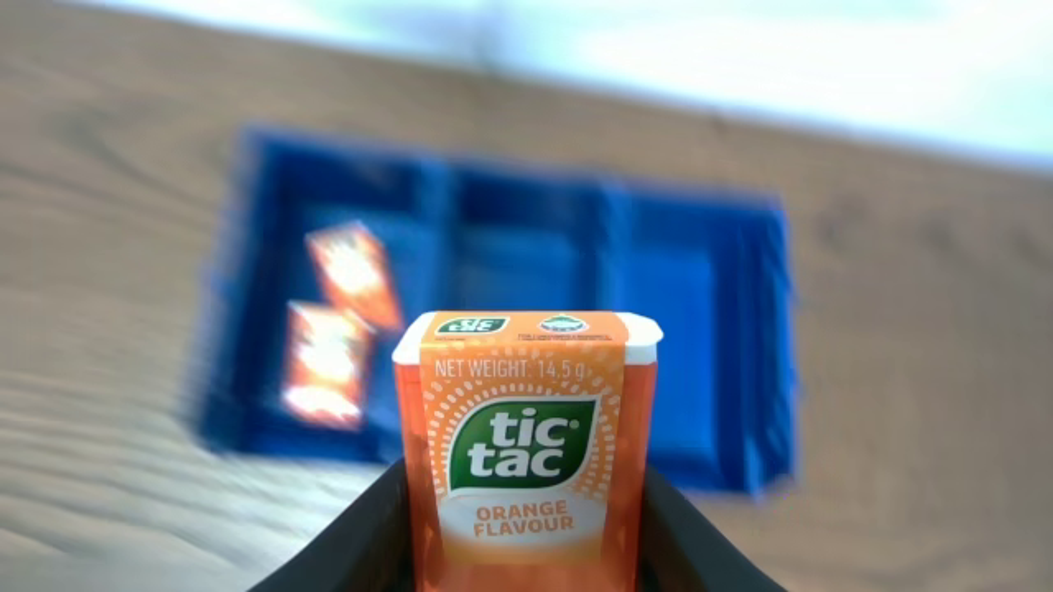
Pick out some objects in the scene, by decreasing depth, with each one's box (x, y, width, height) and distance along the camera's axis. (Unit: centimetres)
1. blue compartment tray: [194, 130, 601, 362], 35.8 cm
2. orange candy packet: [306, 222, 97, 109], 32.1 cm
3. orange candy packet: [281, 303, 92, 126], 30.1 cm

